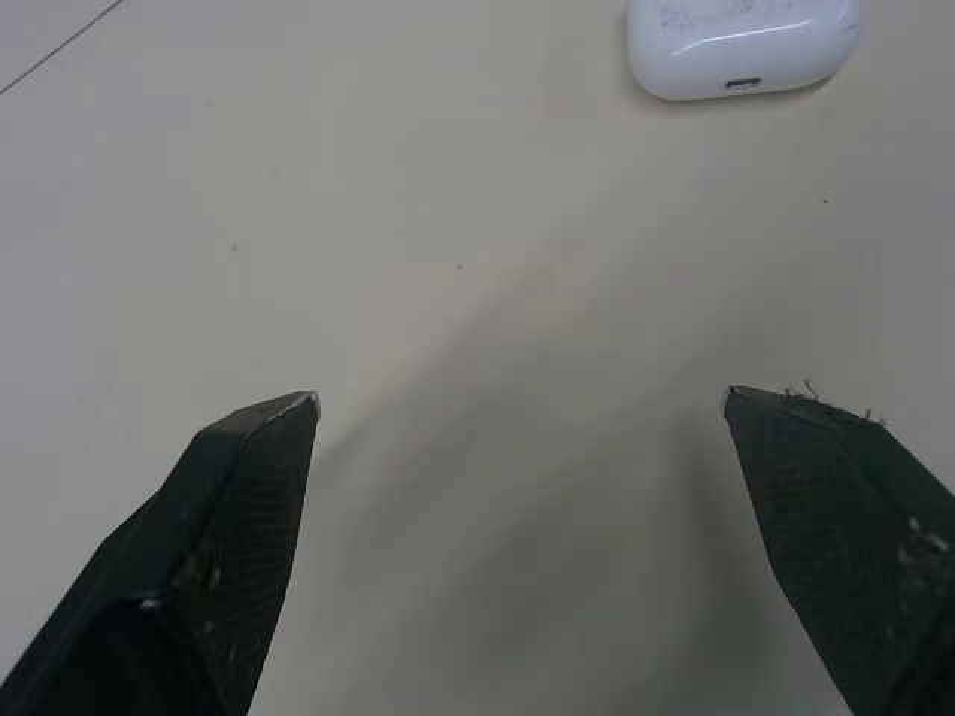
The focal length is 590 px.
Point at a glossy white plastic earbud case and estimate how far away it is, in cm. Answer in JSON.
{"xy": [694, 48], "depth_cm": 12.8}
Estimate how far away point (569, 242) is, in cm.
13.8
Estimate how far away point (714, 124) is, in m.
0.139
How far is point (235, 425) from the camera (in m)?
0.076
